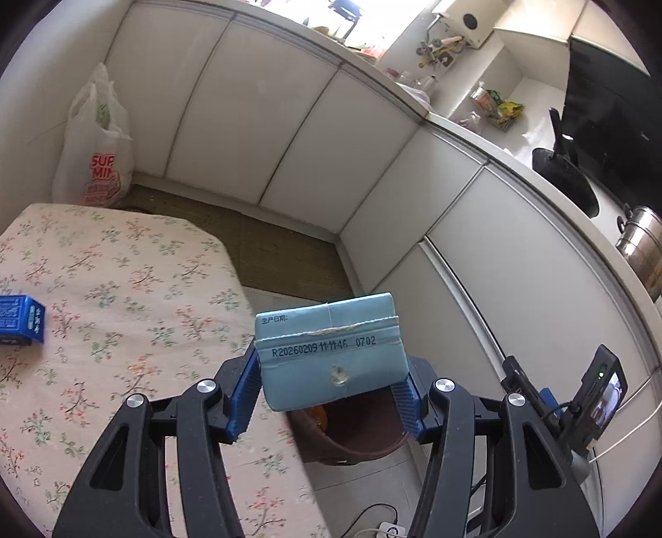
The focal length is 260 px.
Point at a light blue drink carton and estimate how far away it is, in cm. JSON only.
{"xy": [328, 352], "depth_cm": 8.6}
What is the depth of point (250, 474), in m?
0.221
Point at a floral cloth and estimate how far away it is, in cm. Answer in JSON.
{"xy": [123, 289], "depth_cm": 28.5}
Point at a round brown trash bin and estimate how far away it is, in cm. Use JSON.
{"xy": [352, 438], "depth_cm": 45.1}
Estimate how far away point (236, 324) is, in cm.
37.1
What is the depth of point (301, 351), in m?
0.085
